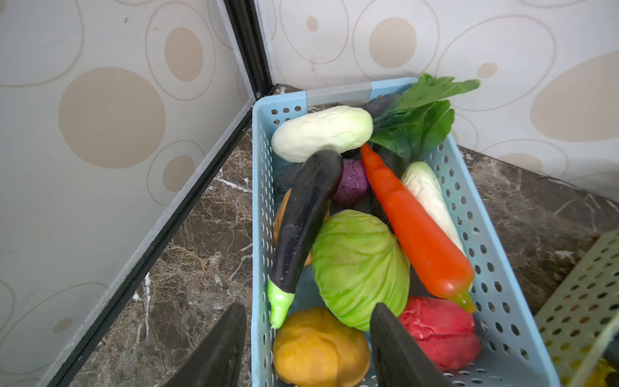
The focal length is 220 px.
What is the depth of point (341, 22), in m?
0.280
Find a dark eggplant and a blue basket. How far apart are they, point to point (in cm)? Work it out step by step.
Dark eggplant: at (317, 182), depth ≈ 20.5 cm
Blue basket: at (512, 362), depth ≈ 16.8 cm
Offset in the image plane ≈ 20.1 cm
Depth offset = 20.5 - 16.8 = 3.7 cm
Distance = sqrt(offset in the image plane^2 + depth offset^2) = sqrt(20.1^2 + 3.7^2) = 20.4 cm
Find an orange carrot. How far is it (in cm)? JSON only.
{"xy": [441, 265], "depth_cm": 16.9}
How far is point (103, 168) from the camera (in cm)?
24.4
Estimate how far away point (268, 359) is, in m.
0.176
